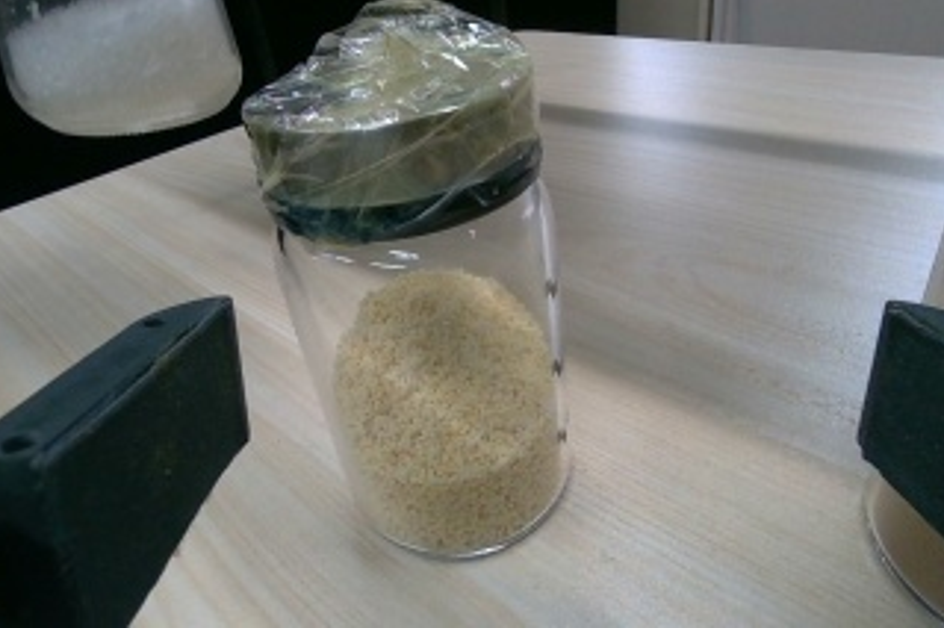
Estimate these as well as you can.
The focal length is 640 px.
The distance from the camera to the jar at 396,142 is 10.2 cm.
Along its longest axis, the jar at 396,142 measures 12.3 cm.
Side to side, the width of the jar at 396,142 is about 5.5 cm.
